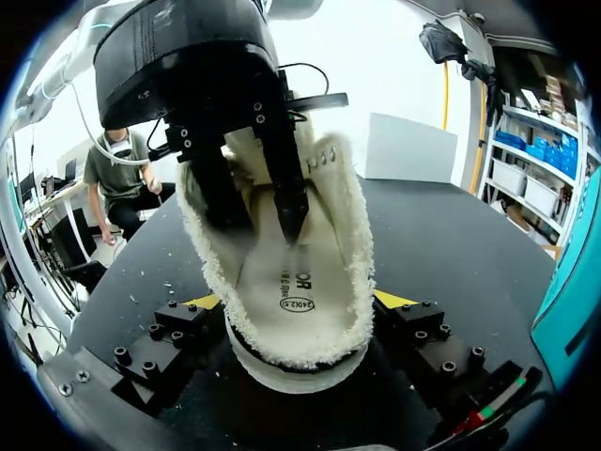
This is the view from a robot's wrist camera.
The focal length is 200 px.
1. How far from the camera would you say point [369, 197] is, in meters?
0.300 m
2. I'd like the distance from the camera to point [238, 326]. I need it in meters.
0.071 m
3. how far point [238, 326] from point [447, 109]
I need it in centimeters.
163.6 cm
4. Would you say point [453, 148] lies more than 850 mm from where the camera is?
no
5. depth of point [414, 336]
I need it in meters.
0.058 m
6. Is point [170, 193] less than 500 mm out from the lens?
no
